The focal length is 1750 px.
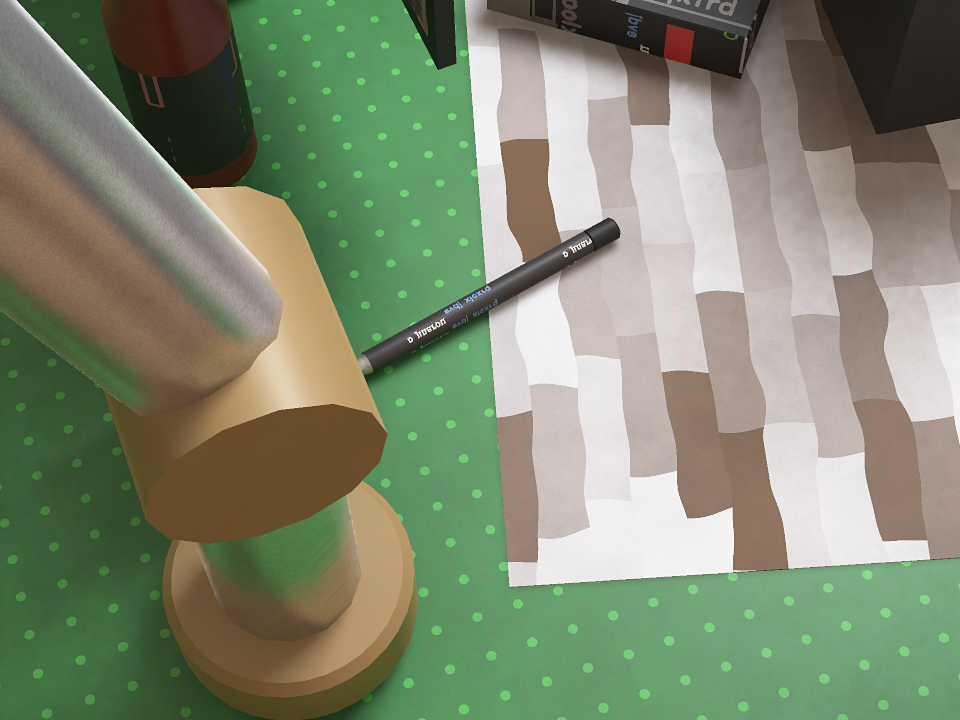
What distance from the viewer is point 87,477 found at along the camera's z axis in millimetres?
716

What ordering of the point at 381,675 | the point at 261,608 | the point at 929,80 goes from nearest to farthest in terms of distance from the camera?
the point at 261,608 → the point at 381,675 → the point at 929,80

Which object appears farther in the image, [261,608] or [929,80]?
[929,80]

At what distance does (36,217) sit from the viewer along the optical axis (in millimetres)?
386

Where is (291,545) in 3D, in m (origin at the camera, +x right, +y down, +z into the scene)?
(-0.062, 0.061, 0.573)

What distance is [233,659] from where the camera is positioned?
0.64 meters

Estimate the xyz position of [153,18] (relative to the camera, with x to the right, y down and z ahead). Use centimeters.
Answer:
(-12.9, -13.5, 69.0)

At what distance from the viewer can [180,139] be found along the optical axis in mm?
748

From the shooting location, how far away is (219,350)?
0.46m

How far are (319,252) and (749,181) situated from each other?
194 mm

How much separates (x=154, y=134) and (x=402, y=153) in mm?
113

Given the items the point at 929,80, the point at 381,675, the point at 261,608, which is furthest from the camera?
the point at 929,80

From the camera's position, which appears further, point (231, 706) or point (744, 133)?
point (744, 133)

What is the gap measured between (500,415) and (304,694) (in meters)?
0.15

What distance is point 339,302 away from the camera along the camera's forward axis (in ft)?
2.48

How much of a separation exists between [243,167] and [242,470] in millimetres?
318

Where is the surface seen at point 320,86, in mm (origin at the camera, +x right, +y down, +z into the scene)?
(-74, -127, 813)

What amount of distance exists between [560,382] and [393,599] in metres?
0.13

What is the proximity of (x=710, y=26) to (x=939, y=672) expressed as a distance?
30.3 centimetres

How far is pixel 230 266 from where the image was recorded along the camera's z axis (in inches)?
18.11

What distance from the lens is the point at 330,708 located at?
65.6 centimetres

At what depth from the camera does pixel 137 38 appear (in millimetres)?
696

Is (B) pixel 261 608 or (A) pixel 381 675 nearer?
(B) pixel 261 608
